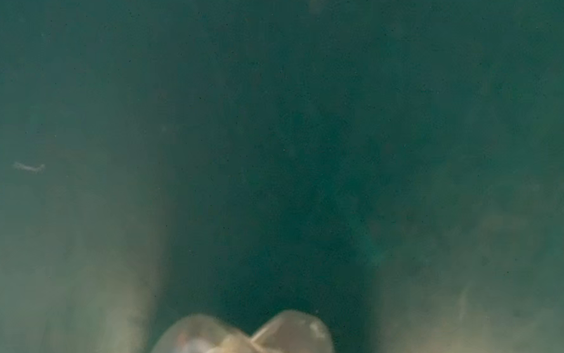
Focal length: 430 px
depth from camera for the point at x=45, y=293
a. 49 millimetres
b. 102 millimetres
b.
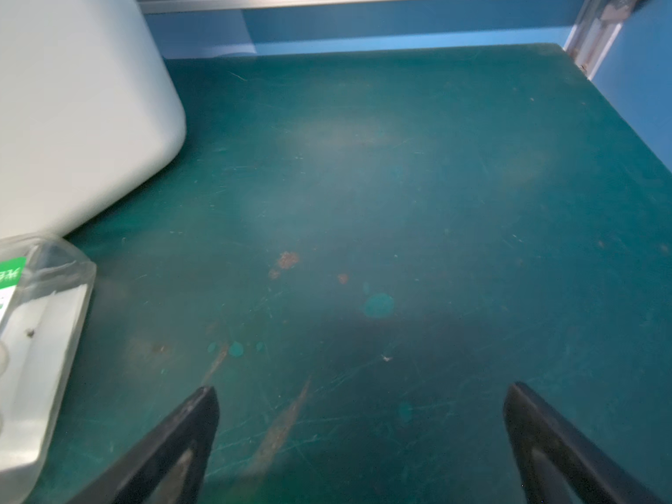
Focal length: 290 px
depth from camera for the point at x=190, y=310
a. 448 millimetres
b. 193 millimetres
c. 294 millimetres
b.
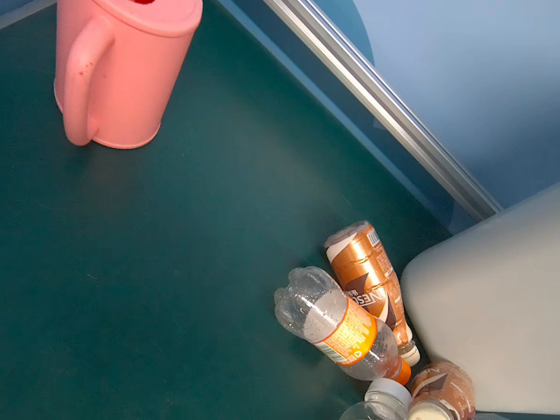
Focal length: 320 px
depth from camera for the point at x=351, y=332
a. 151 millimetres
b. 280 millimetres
b.
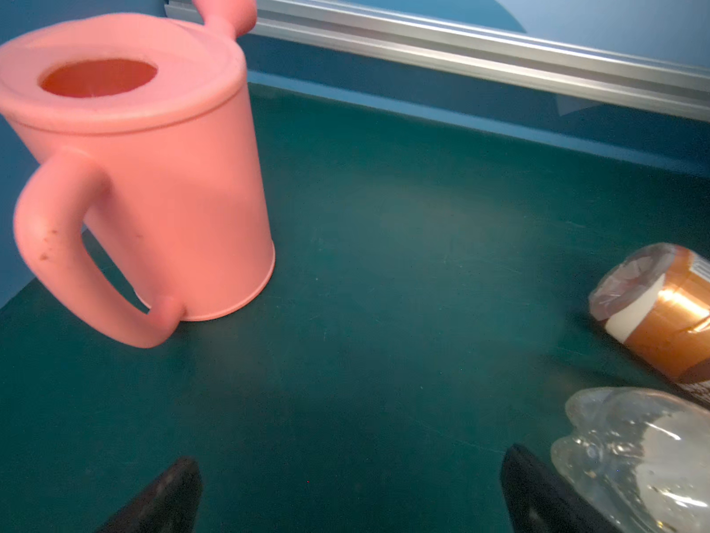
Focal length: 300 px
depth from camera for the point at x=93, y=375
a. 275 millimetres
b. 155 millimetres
b.
